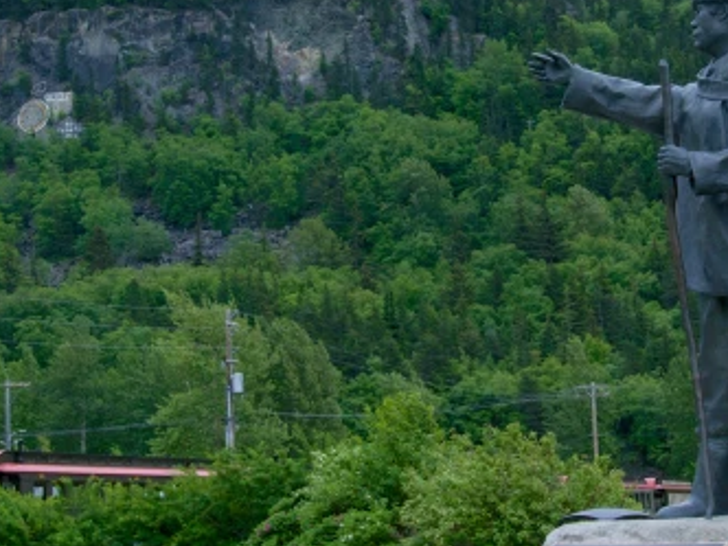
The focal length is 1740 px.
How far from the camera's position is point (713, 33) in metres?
8.34

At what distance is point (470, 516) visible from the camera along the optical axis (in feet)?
67.3

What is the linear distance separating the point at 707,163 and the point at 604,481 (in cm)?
1331

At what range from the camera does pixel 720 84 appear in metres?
8.20

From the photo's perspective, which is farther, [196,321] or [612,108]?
[196,321]

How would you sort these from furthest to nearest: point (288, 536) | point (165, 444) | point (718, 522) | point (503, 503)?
point (165, 444), point (288, 536), point (503, 503), point (718, 522)

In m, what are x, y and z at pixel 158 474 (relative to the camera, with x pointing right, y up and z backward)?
(-5.15, -5.10, -44.75)

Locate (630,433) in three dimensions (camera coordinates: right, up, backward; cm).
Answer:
(1211, -730, -7853)

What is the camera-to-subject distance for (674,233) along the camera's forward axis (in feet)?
27.1

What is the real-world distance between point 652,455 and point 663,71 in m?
68.4

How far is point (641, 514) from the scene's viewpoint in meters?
8.30

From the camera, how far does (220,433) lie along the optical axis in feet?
221

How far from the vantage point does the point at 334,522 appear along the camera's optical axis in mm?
24026

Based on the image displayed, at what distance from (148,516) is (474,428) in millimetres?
47400

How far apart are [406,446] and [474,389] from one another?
2226 inches

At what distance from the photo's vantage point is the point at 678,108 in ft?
27.4

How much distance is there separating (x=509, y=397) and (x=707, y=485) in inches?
2779

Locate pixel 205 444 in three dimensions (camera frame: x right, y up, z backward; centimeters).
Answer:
(-596, -645, -6665)

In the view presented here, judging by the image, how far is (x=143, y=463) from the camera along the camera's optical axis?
45384mm

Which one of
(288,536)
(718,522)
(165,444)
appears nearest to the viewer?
(718,522)

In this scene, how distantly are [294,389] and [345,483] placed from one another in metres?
50.3

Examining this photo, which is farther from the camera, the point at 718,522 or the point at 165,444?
the point at 165,444

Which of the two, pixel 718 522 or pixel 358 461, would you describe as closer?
pixel 718 522
